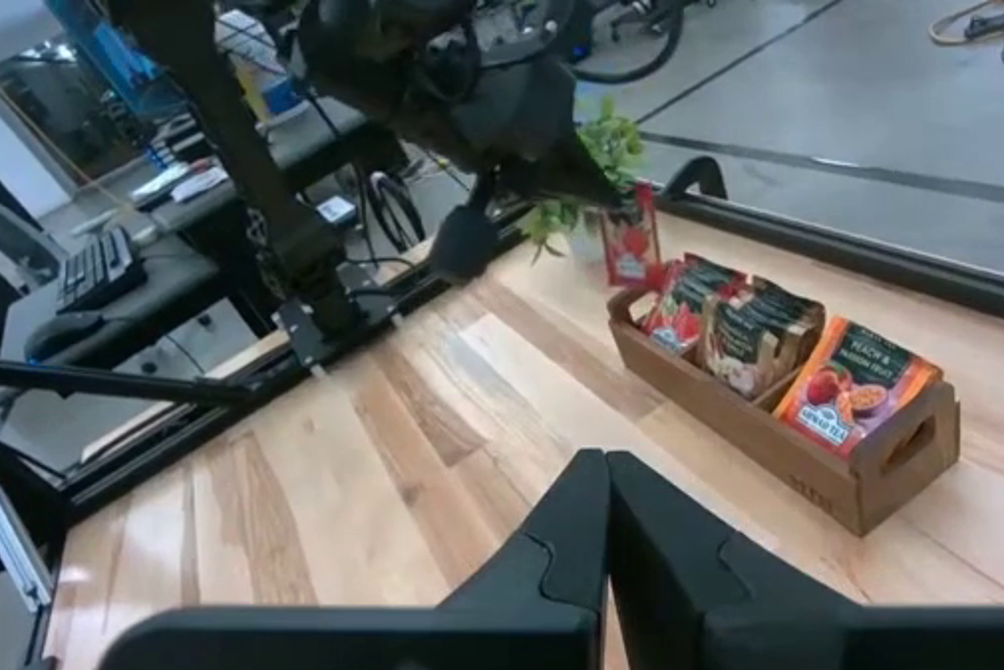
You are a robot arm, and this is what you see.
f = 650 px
[request] If you cut the photo in half but wanted to keep the part of the wooden box located at (861,486), which half would you throw away, right or left?
[reply] left
[request] To reach the wooden box located at (861,486) from the image centre, should the gripper move towards or away from the image's left edge?
[reply] away from
